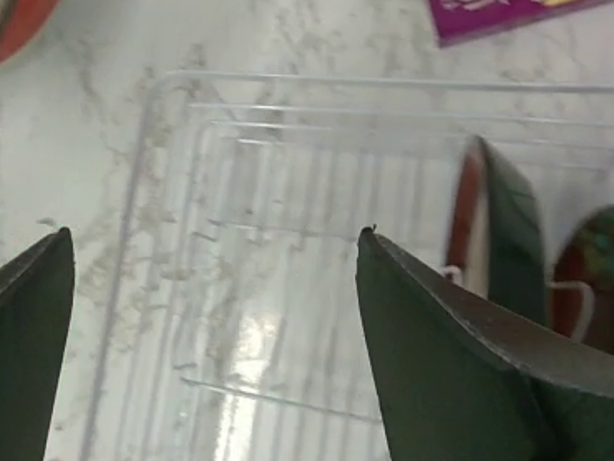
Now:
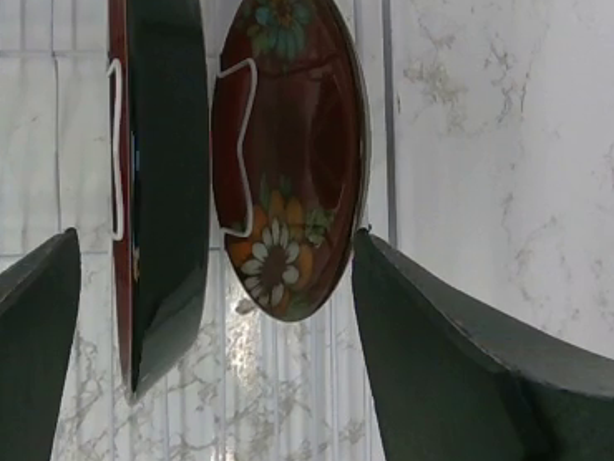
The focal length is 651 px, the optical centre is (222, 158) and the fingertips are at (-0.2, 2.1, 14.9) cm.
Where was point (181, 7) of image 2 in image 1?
[522, 239]
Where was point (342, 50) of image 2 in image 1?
out of view
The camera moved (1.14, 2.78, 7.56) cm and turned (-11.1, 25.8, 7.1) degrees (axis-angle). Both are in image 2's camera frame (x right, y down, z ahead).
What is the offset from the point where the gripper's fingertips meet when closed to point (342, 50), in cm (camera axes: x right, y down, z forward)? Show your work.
In image 1: out of view, so can't triangulate
Depth by eye ~ 23.5 cm
Right of the camera = (x - centre x) * depth / focal length = (342 - 222) * 23.5 / 651 = 4.3 cm
Down from the camera = (y - centre y) * depth / focal length = (50 - 158) * 23.5 / 651 = -3.9 cm
From the fingertips = (right, down, depth) - fingertips = (4.3, -3.9, 23.5) - (-0.2, 2.1, 14.9) = (4.5, -6.0, 8.6) cm
Between the fingers? no
